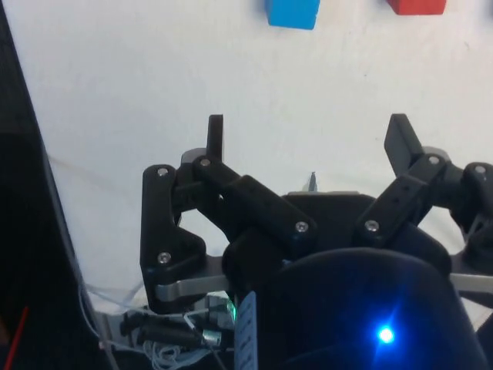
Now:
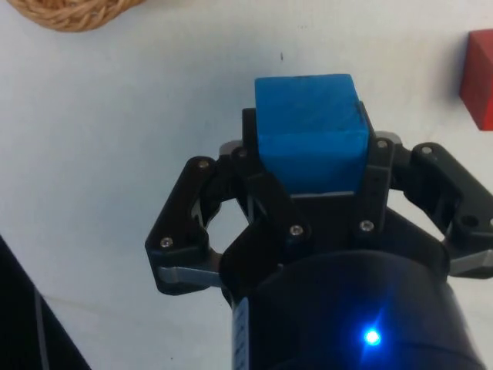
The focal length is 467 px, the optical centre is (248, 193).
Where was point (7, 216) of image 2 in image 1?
[39, 71]
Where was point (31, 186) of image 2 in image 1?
[67, 44]
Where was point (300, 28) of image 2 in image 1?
out of view
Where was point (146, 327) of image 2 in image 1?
[131, 195]
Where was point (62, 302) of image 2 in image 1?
[64, 164]
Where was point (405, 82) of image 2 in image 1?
out of view
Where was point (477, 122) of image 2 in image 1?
[394, 10]
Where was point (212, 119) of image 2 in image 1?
out of view
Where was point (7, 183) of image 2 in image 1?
[48, 39]
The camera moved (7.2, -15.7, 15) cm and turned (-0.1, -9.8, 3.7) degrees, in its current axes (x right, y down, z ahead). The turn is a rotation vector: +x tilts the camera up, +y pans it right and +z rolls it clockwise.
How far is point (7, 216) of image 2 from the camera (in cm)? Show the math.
Same point in image 1: (39, 71)
Lens distortion: small
With the camera's turn undone = (39, 71) rotated by (0.1, 9.8, -3.7) degrees = (122, 88)
Shift in y = 88 - 216 = -128 px
Pixels from centre = 88 - 193 = -105 px
Depth = (focal length · move down - pixels from centre · move ahead) / shift = (467 · (-15.7) - (-105) · 15) / (-128) = (-7331.9 - (-1575)) / (-128) = -5756.9 / (-128) = 45.0 cm
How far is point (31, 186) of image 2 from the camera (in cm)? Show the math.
Same point in image 1: (67, 44)
Lens distortion: small
With the camera's turn undone = (67, 44) rotated by (0.1, 9.8, -3.7) degrees = (145, 60)
Shift in y = 60 - 186 = -126 px
Pixels from centre = 60 - 193 = -133 px
Depth = (focal length · move down - pixels from centre · move ahead) / shift = (467 · (-15.7) - (-133) · 15) / (-126) = (-7331.9 - (-1995)) / (-126) = -5336.9 / (-126) = 42.4 cm
